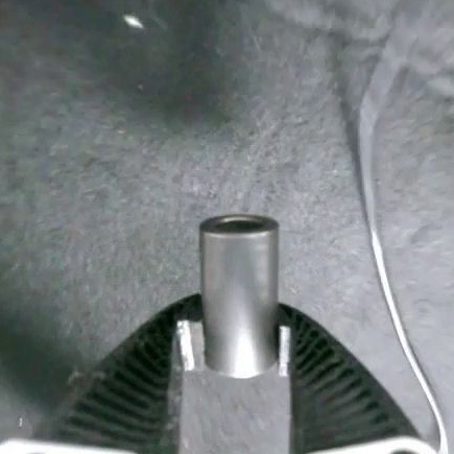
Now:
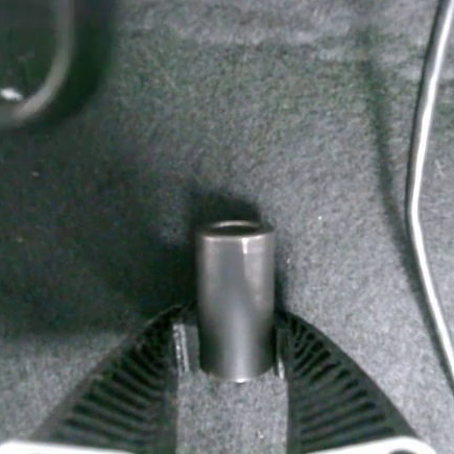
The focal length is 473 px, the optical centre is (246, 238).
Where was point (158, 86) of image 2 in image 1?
[246, 42]
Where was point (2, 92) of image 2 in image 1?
[127, 19]
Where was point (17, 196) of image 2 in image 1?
[121, 97]
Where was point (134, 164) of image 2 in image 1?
[213, 96]
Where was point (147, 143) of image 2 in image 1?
[227, 83]
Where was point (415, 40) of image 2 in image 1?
[447, 59]
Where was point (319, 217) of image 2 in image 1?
[334, 169]
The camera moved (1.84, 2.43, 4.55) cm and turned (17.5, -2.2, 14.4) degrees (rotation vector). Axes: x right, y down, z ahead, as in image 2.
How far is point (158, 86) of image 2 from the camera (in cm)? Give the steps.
Match in image 1: (246, 42)
Lens distortion: small
With the camera's turn undone = (246, 42) rotated by (-17.5, 2.2, -14.4) degrees = (236, 199)
Disparity in y = 199 − 86 = 113 px
Pixels from centre = 199 − 238 = -39 px
Depth = (focal length × move down − pixels from centre × move ahead) ÷ disparity = (473 × 2.43 − (-39) × 4.55) ÷ 113 = (1149.39 − (-177.45)) ÷ 113 = 1326.84 ÷ 113 = 11.7 cm
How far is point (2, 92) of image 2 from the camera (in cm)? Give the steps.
Match in image 1: (127, 19)
Lens distortion: small
With the camera's turn undone = (127, 19) rotated by (-17.5, 2.2, -14.4) degrees = (125, 207)
Disparity in x = 125 − 2 = 123 px
Pixels from centre = 125 − 246 = -121 px
Depth = (focal length × move right − pixels from centre × move ahead) ÷ disparity = (473 × 1.84 − (-121) × 4.55) ÷ 123 = (870.32 − (-550.55)) ÷ 123 = 1420.87 ÷ 123 = 11.6 cm
